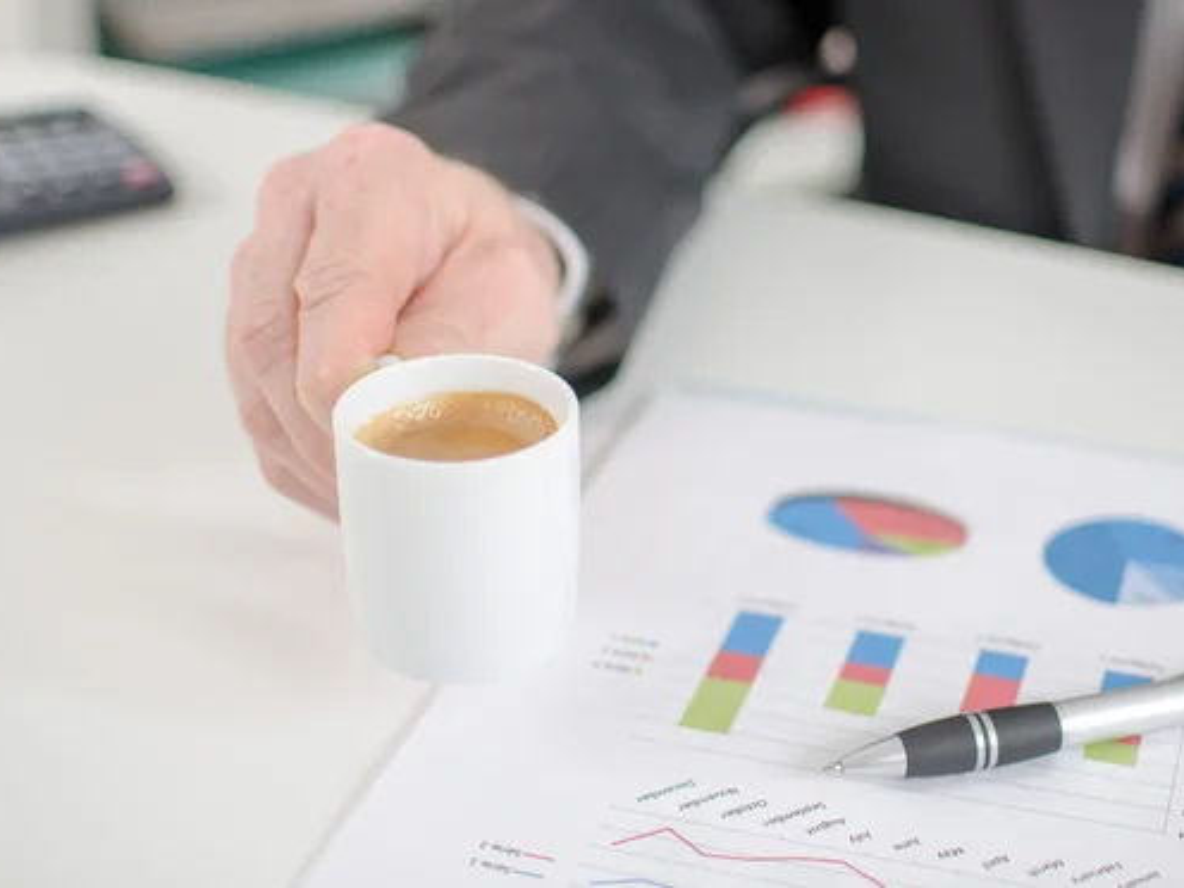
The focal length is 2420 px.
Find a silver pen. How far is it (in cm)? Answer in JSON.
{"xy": [1092, 717], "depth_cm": 59.0}
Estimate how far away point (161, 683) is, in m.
0.614
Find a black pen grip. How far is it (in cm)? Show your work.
Position in the image: (982, 741)
Endpoints: (908, 753), (1058, 726)
Size in pixels = sqrt((1058 - 908)^2 + (753 - 726)^2) = 152 px
Actual size ≈ 3.7 cm
Distance from the camera = focal length * actual size / size in pixels = 2420 * 3.7 / 152 = 58.9 cm
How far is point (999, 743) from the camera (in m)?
0.582
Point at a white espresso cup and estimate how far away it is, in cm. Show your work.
Position in the image: (461, 528)
Endpoints: (445, 356), (473, 681)
Size in pixels = sqrt((473 - 445)^2 + (681 - 356)^2) = 326 px
Actual size ≈ 7.8 cm
Distance from the camera = focal length * actual size / size in pixels = 2420 * 7.8 / 326 = 57.9 cm
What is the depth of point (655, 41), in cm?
88.4
